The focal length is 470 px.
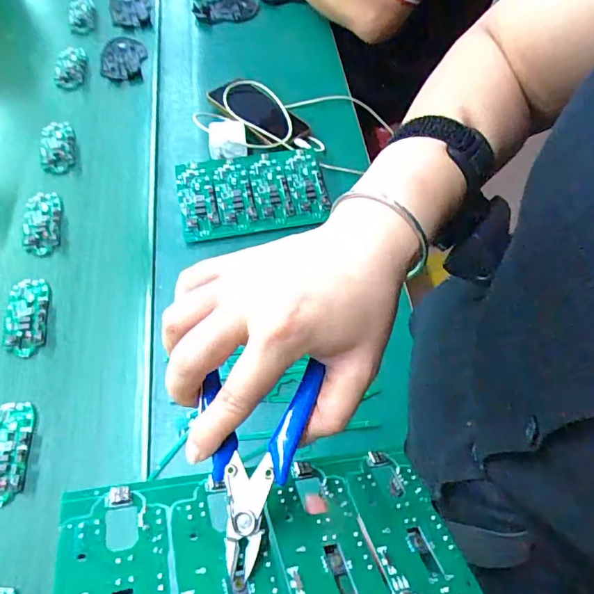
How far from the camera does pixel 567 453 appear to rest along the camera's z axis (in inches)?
7.31

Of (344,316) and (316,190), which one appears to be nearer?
(344,316)

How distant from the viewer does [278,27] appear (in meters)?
0.818

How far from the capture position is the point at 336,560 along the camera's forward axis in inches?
8.98

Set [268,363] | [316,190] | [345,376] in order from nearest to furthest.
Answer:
1. [268,363]
2. [345,376]
3. [316,190]

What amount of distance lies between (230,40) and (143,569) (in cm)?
83.4

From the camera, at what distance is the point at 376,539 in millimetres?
241

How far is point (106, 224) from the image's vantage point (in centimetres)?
61.0

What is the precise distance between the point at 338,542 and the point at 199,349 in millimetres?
120

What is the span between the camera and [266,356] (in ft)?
0.677

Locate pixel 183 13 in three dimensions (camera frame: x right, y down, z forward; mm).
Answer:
(-191, -477, 794)

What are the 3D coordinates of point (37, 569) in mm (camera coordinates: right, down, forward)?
(-231, 243, 420)

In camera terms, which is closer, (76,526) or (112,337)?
(76,526)

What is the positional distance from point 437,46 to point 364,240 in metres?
0.804

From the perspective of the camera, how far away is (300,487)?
263mm

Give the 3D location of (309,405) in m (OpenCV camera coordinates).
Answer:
(0.006, 0.055, 0.237)

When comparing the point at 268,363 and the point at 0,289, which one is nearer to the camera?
the point at 268,363

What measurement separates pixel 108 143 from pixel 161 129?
0.076 m

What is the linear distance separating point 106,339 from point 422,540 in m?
0.408

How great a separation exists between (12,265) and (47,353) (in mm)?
137

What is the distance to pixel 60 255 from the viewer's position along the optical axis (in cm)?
58.4

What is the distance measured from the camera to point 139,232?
608 mm

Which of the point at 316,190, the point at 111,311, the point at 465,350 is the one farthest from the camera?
the point at 316,190
